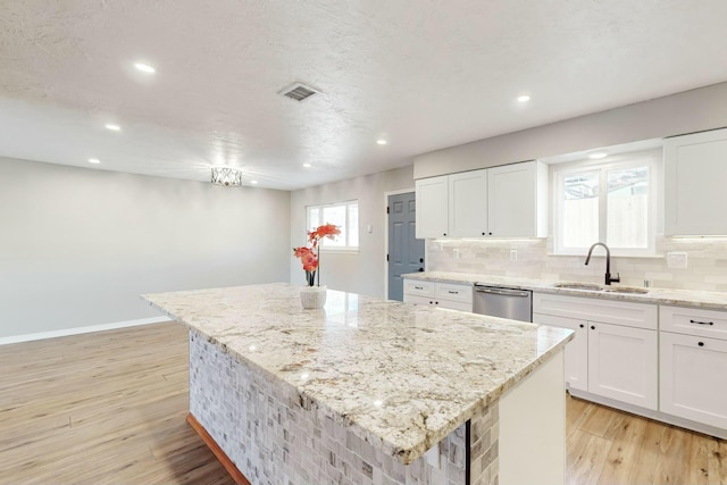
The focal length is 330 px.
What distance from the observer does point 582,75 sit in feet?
7.19

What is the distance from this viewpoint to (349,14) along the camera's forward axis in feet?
5.29

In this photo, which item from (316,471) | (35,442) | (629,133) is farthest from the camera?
(629,133)

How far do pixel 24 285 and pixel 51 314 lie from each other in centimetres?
49

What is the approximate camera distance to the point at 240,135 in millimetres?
3406

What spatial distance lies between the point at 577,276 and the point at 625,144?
1222mm

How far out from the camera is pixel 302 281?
22.6 ft

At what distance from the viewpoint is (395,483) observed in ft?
3.24

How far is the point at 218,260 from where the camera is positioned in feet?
20.1

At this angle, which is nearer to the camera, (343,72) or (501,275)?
(343,72)

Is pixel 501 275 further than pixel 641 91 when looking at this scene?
Yes

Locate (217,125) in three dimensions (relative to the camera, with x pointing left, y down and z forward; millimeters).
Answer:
(1358, -1089, 3109)

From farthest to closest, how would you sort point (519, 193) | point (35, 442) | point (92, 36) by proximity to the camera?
point (519, 193), point (35, 442), point (92, 36)

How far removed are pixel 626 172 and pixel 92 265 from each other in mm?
6698

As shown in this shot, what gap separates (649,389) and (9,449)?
4381 mm

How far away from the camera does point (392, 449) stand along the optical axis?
24.1 inches

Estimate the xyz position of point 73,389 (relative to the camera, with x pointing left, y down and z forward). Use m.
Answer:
(2.66, 1.35, 3.07)

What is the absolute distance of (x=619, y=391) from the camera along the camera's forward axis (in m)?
2.52

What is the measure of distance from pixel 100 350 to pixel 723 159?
6.28 m

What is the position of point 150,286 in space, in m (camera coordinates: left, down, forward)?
(3.45, 0.72, 5.41)

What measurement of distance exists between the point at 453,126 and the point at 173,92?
2349mm

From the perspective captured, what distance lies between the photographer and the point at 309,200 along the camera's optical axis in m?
6.64

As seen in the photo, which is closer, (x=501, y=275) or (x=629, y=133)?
(x=629, y=133)
